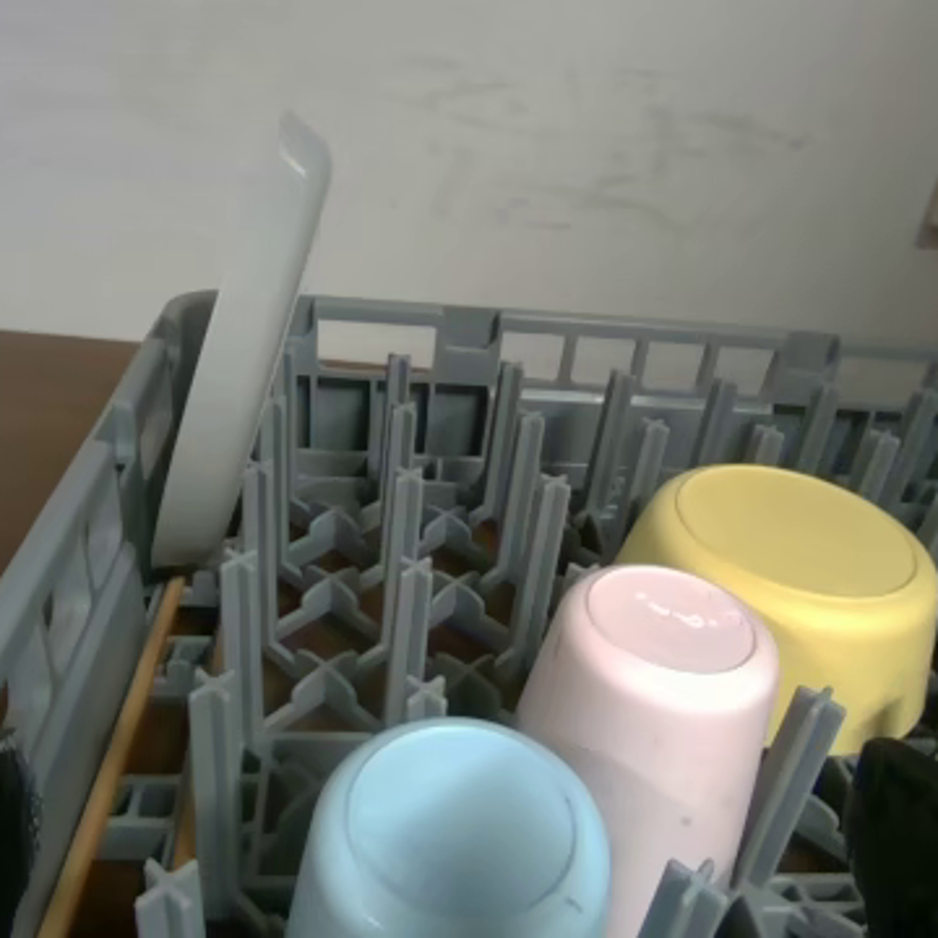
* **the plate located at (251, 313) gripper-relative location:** Left 2 in, then up 0 in, then forward 8 in.
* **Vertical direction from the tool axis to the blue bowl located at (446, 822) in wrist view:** Down.
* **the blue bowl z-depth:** 6 in.
